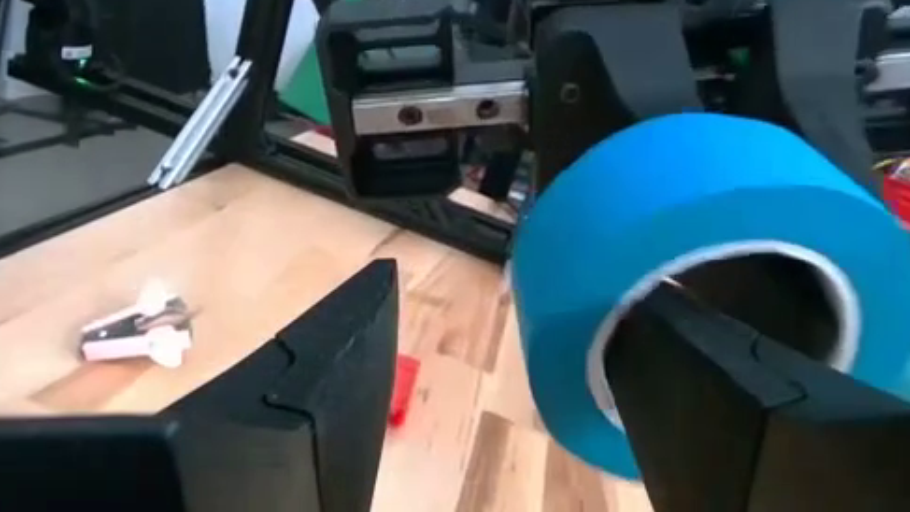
(1) Would you need to slide right to line up with the light blue tape roll at x=694, y=184? (yes/no)
Solution: Yes
